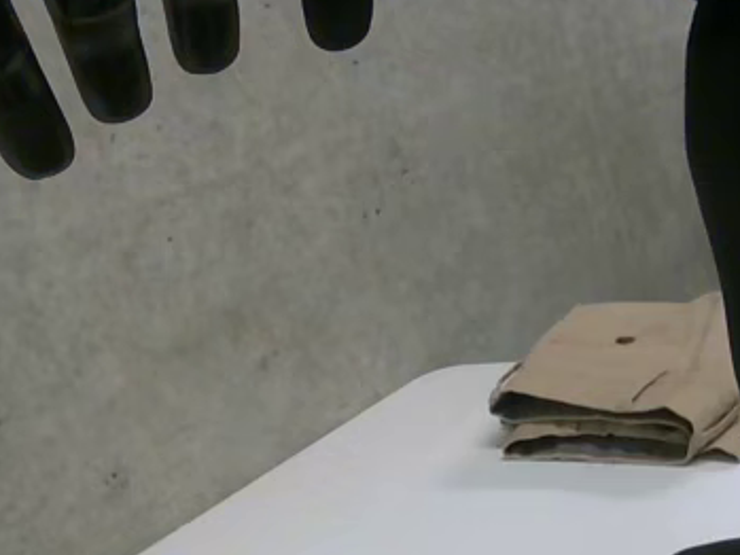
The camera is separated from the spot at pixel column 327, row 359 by 94.5 centimetres.
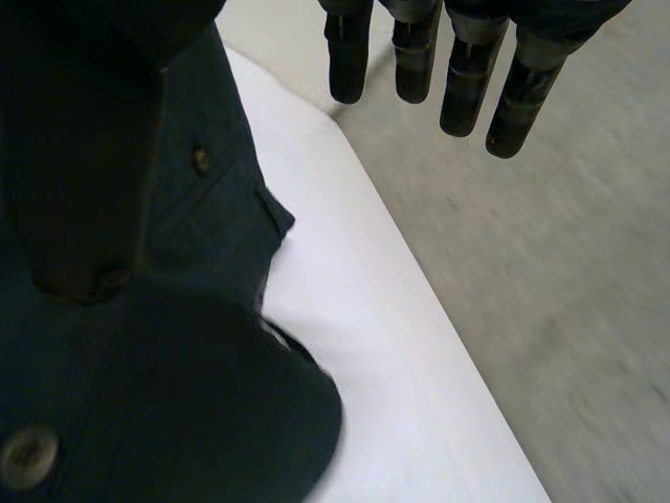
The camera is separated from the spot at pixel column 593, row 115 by 54.1 centimetres.
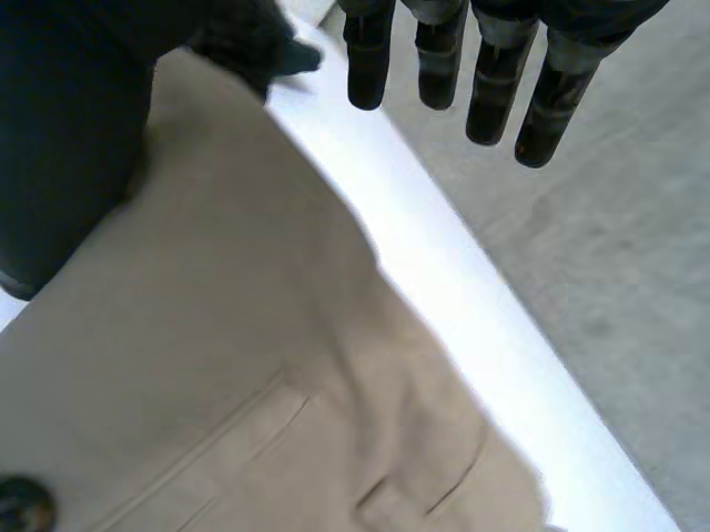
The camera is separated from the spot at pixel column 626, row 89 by 58.8 centimetres.
